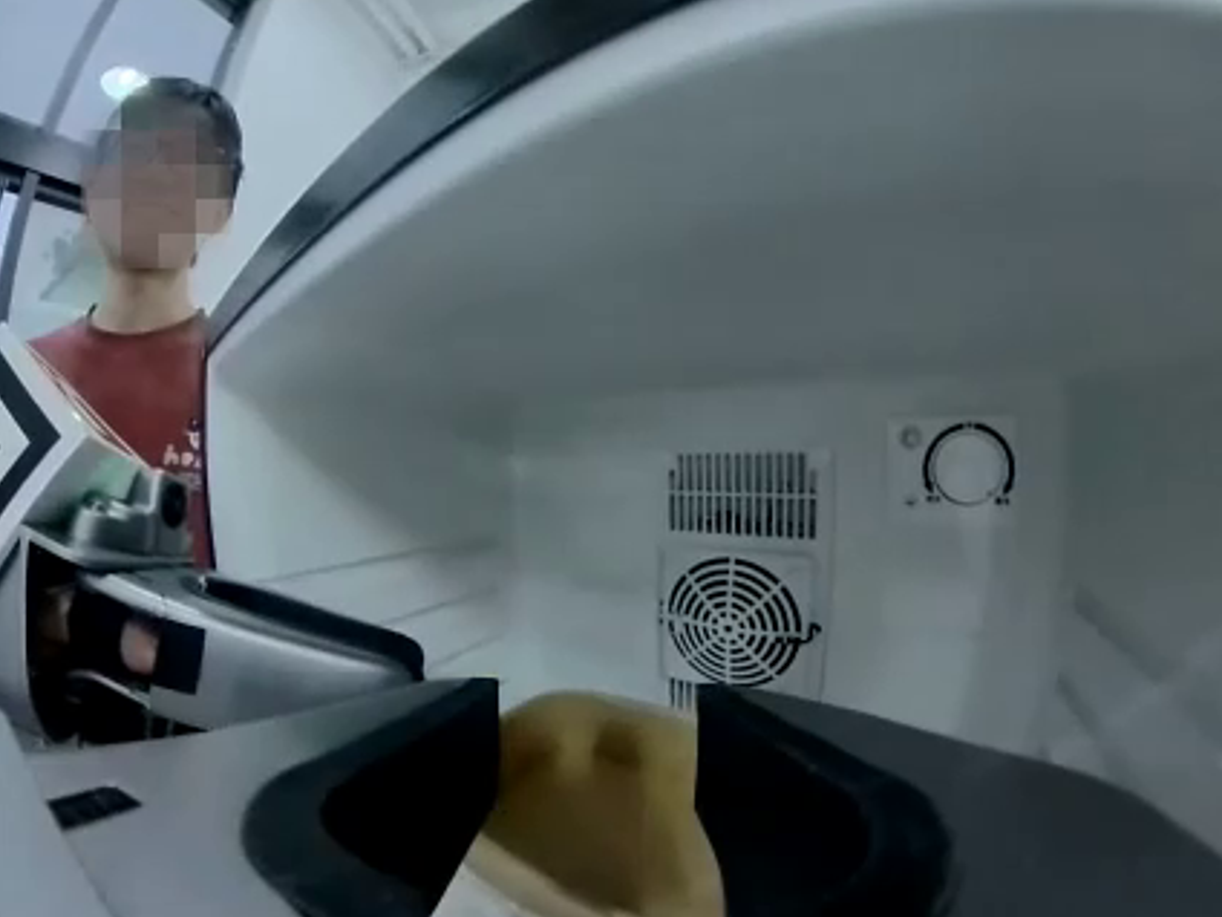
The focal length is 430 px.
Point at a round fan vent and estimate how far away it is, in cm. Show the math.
Pixel: (736, 618)
Edge pixels: (685, 571), (785, 671)
Size in pixels = sqrt((785 - 685)^2 + (671 - 571)^2) = 141 px
Actual size: about 8.2 cm
Distance = focal length * actual size / size in pixels = 430 * 8.2 / 141 = 25.0 cm
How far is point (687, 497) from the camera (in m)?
0.261
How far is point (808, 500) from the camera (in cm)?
22.2
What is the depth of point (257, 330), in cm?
12.1
